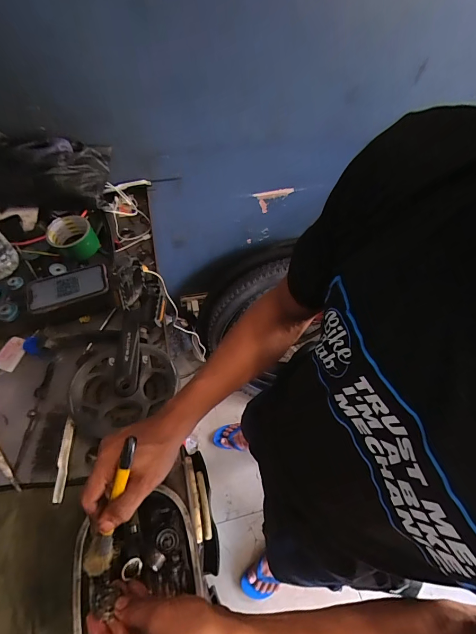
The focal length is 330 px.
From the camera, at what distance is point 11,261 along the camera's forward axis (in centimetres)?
67.8

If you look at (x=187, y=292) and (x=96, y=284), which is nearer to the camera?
(x=96, y=284)

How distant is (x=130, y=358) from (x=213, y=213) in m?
0.62

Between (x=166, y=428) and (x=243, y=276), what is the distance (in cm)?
83.3

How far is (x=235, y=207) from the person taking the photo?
3.380ft

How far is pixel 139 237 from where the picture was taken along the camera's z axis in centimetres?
79.9

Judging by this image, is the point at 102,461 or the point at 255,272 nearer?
the point at 102,461

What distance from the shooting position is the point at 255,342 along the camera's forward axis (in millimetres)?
439

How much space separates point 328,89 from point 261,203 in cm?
34.4

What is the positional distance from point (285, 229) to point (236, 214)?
21.0 cm

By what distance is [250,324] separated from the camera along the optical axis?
44.2 centimetres

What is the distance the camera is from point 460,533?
20.1cm

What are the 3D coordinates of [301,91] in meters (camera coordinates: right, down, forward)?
(0.152, -0.541, 0.787)

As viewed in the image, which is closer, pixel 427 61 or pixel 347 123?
pixel 427 61

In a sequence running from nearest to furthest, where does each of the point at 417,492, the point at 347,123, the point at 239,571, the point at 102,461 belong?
the point at 417,492, the point at 102,461, the point at 347,123, the point at 239,571

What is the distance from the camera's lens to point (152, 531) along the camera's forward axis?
466mm

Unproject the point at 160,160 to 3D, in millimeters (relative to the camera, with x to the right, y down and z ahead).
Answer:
(-209, -425, 890)

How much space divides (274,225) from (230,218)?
171mm

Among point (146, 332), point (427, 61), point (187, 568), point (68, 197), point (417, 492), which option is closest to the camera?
point (417, 492)

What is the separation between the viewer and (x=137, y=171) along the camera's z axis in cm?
94.6

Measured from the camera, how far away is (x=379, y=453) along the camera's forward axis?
0.26 meters

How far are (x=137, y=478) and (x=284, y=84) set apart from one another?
820 millimetres

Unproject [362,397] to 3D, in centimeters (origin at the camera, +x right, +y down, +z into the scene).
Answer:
(9.8, 6.4, 25.9)
